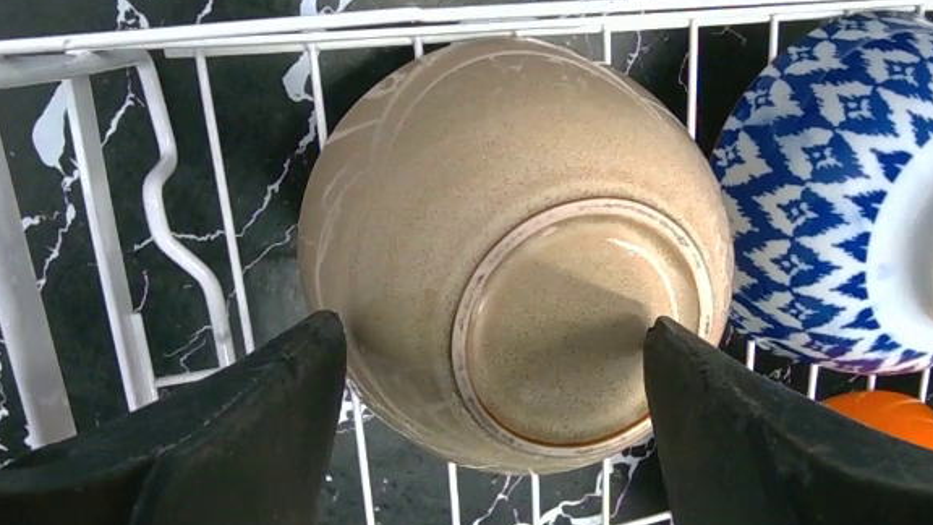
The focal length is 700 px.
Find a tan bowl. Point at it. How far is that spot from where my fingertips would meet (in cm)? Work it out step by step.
Where the fingertips would meet: at (491, 326), depth ≈ 14.9 cm
Tan bowl: at (517, 227), depth ≈ 13.3 cm
Ahead = object depth - fingertip depth = 13.3 - 14.9 = -1.6 cm
Right of the fingertips ≈ 0.5 cm
Down from the fingertips ≈ -2.1 cm
Total distance = √(ahead² + right² + down²) = √((-1.6)² + 0.5² + (-2.1)²) = 2.7 cm
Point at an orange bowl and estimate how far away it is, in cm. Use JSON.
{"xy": [885, 410], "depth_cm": 24.8}
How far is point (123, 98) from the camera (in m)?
0.205
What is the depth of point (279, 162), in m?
0.222
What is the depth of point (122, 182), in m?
0.211
